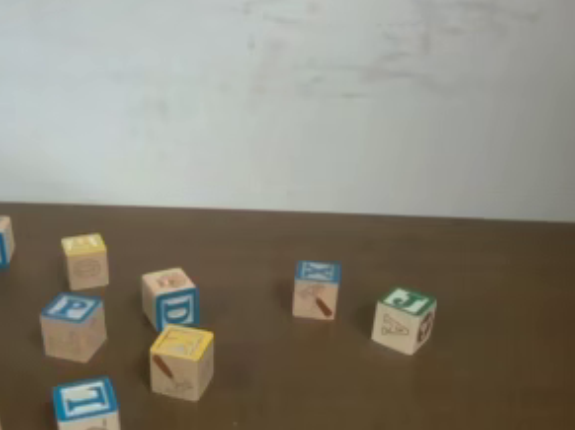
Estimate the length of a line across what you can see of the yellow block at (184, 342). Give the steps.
True size ~ 2.8 cm
Edges: (159, 337), (206, 347)
Apparent size = sqrt((206 - 159)**2 + (347 - 337)**2) = 48 px
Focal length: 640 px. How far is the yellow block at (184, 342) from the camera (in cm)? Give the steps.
Depth = focal length * true size / apparent size = 640 * 2.8 / 48 = 37.3 cm
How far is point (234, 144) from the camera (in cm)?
60.2
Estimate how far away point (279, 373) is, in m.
0.40
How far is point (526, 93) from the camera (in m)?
0.56
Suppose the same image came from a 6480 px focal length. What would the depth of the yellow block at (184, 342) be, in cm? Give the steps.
Depth = focal length * true size / apparent size = 6480 * 2.8 / 48 = 378.0 cm
